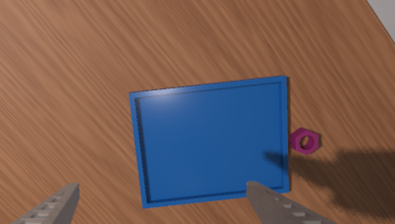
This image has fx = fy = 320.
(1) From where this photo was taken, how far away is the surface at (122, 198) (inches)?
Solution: 14.4 in.
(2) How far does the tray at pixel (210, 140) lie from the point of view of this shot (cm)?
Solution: Roughly 36.8 cm from the viewpoint.
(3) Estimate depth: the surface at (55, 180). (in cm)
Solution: It's 34.5 cm away.
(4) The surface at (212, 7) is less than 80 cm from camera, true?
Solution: yes
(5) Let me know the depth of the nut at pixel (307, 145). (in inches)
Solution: About 15.3 in.
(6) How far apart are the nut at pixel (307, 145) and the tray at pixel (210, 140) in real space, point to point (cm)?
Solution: 11.1 cm
